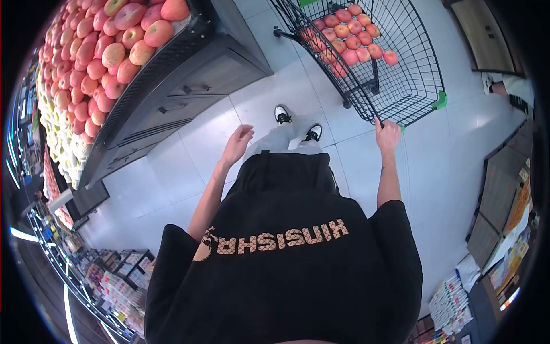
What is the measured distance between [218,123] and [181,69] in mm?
892

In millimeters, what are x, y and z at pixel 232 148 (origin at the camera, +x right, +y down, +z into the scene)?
(-112, -60, 442)

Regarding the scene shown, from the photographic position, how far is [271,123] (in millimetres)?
1208

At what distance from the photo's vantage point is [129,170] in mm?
1700

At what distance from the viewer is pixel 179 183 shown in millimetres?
1586

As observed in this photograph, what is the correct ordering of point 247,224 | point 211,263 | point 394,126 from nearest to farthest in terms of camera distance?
point 211,263 < point 247,224 < point 394,126

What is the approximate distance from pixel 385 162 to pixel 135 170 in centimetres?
241.5

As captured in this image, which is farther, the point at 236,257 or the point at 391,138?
the point at 391,138

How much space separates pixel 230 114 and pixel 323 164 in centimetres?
100.6

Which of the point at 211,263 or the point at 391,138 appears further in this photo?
the point at 391,138

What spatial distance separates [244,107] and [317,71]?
23.23 inches

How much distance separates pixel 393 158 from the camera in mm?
450

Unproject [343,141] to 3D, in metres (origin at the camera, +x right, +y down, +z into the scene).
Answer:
(0.506, -0.228, 1.241)

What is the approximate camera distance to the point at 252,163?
0.496 metres

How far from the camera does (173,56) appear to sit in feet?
1.207

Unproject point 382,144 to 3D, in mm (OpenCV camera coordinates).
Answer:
(336, -86, 483)

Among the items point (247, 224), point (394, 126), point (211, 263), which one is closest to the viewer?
point (211, 263)

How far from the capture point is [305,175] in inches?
17.19

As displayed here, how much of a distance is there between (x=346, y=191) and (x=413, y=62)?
109.1 centimetres

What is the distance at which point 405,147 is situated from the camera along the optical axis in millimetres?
1157

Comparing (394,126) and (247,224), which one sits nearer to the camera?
(247,224)

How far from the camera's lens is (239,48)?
507mm

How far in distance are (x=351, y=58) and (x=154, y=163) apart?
1.958 metres
